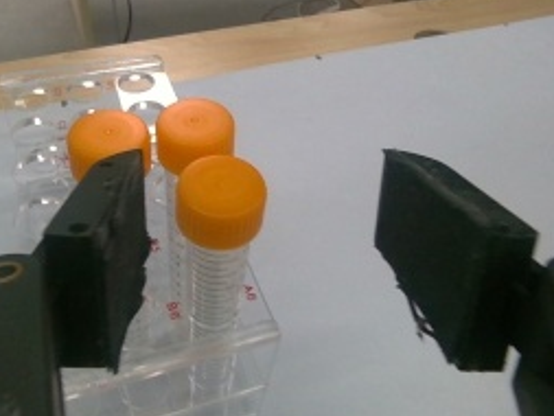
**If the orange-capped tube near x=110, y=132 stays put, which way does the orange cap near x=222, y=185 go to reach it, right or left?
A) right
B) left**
B)

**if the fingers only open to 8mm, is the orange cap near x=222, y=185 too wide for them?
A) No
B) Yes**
B)

